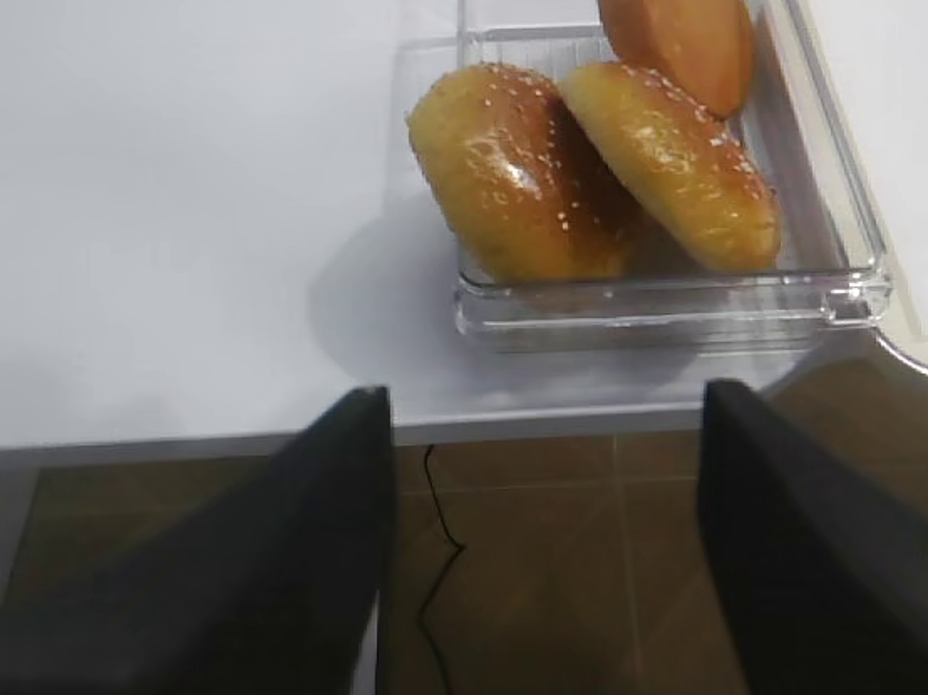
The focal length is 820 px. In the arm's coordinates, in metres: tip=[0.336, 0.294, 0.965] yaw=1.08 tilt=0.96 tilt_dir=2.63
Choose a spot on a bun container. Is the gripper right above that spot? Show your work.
Bun container: pixel (488, 282)
Spot straight below the gripper: (522, 653)
Offset right in the picture ~ -0.012 m
Offset up in the picture ~ 0.103 m
Picture right, in the arm's axes = (cos(yaw), sin(yaw)) = (cos(1.08), sin(1.08)) = (0.471, 0.882)
Picture up, in the arm's axes = (-sin(yaw), cos(yaw)) = (-0.882, 0.471)
Move = offset right * picture right + offset up * picture up = -0.012 * (0.471, 0.882) + 0.103 * (-0.882, 0.471) = (-0.096, 0.038) m
Target = tip + move = (0.336, 0.294) + (-0.096, 0.038) = (0.240, 0.332) m
Length of the move = sqrt((-0.096)**2 + 0.038**2) = 0.103 m
Lined up (within 0.02 m)? 0.103 >= 0.02, so no
